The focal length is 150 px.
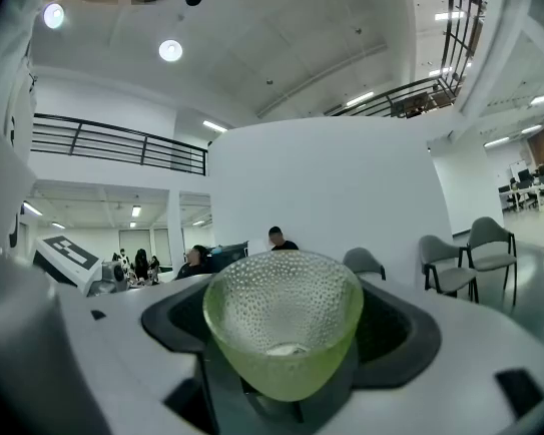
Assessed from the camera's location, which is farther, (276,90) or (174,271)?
(276,90)

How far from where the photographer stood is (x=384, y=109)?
2470mm

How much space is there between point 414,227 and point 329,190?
104.0 cm

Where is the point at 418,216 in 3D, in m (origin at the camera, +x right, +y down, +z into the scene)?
(1.473, 0.025, 1.153)

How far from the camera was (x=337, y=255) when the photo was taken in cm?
171.8

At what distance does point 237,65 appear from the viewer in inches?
134.68

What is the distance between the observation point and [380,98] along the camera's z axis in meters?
2.37

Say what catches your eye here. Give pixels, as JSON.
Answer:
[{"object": "pale green dimpled glass cup", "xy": [282, 323]}]

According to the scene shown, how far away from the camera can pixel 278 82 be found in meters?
4.23

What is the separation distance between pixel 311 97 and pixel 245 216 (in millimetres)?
5436

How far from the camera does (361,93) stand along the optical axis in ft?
14.29

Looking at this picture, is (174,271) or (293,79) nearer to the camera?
(174,271)

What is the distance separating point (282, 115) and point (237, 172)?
184.01 inches

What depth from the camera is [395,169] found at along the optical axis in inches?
50.08

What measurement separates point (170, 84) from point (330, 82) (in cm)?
522.8

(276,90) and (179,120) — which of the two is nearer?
(179,120)

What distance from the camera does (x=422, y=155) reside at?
107.1 centimetres

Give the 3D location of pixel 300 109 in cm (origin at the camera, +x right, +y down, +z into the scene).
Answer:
(112.7, -451.2, 539.7)
